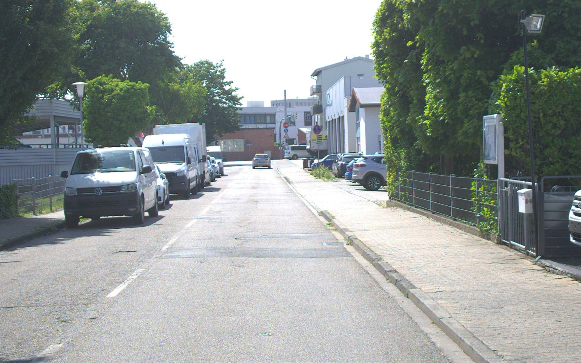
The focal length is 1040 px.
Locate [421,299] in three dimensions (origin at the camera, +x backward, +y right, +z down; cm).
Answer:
(-1137, 145, 133)

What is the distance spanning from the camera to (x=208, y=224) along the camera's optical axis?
24.3 meters

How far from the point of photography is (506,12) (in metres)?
18.4

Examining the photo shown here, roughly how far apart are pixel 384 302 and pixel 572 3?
335 inches

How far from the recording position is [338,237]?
20.7 m

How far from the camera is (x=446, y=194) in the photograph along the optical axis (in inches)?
876

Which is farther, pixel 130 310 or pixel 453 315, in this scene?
pixel 130 310

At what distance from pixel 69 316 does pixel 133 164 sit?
1642 cm

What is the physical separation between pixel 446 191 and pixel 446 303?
462 inches

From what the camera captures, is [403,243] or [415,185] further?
[415,185]

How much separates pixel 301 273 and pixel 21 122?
1535 centimetres

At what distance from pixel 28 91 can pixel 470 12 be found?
42.6ft

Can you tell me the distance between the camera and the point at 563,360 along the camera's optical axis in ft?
25.3

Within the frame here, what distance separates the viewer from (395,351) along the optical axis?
8652mm

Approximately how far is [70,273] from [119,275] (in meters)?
0.86

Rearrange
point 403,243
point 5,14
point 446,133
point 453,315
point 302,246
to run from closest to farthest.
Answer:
point 453,315 → point 403,243 → point 302,246 → point 446,133 → point 5,14

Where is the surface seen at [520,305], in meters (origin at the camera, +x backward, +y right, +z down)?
(-10.57, 2.36, 1.29)

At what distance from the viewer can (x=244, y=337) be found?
908 cm

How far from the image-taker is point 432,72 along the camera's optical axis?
950 inches

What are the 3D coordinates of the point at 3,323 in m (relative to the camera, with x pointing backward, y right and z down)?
(-10.33, -2.84, 1.44)

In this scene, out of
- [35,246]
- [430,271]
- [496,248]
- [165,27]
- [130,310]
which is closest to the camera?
[130,310]

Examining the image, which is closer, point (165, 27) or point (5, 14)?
point (5, 14)

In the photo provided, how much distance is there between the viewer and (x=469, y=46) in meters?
19.8
